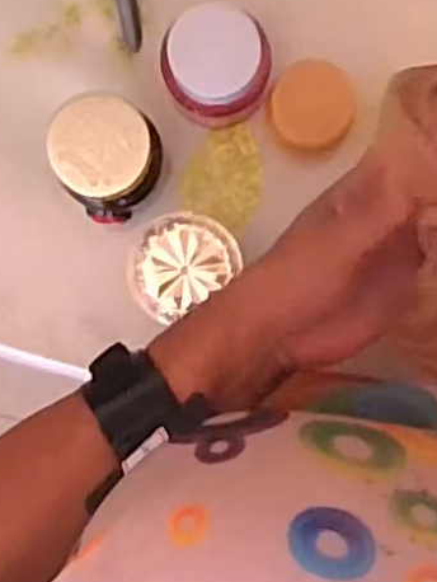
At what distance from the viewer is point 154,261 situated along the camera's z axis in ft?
1.656

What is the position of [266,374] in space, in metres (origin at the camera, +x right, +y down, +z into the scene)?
(0.023, 0.040, 0.396)

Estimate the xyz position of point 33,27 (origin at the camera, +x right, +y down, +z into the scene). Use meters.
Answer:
(-0.118, -0.167, 0.562)

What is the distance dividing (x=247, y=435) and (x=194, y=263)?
0.240 m

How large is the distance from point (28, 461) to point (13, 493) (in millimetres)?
16

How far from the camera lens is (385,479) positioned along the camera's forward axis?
0.261 metres

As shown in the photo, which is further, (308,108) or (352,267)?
(308,108)

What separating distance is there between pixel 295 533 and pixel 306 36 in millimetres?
425

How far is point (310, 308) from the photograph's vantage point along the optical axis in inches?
14.79

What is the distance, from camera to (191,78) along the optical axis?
19.94 inches

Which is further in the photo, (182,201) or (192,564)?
(182,201)

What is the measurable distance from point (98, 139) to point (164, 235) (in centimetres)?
6.6

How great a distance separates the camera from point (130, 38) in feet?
1.822

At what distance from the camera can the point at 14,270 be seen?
1.800ft

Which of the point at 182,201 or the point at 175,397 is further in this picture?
the point at 182,201

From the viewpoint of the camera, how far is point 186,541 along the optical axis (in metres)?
0.249

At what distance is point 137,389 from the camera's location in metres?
0.381

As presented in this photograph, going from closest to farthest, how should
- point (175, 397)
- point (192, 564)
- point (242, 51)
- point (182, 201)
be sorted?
point (192, 564) < point (175, 397) < point (242, 51) < point (182, 201)

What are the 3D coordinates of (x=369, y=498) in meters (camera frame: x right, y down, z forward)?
(0.047, 0.065, 0.254)

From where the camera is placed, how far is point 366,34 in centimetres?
59.1

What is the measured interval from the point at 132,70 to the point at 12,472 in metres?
0.294

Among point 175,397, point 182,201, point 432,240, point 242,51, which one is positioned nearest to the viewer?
point 432,240

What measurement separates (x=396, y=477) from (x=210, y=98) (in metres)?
0.307
